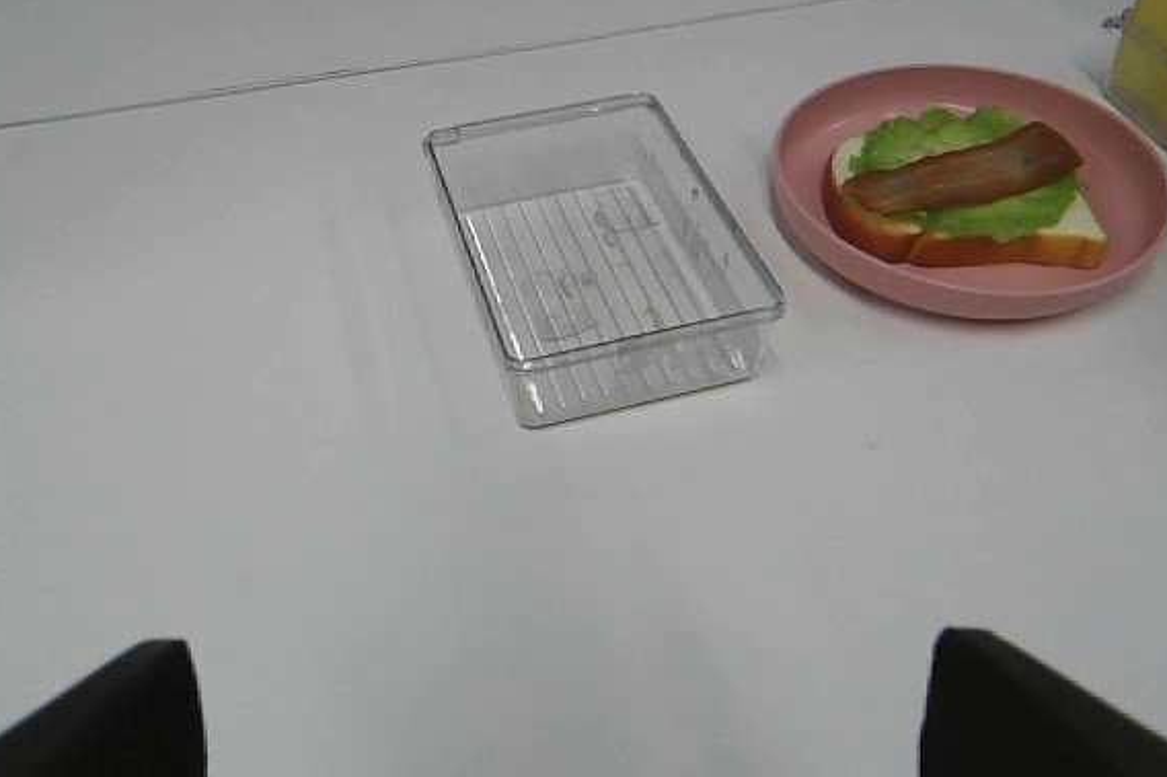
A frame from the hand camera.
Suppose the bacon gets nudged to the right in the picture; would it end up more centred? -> No
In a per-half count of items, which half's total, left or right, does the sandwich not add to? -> Left
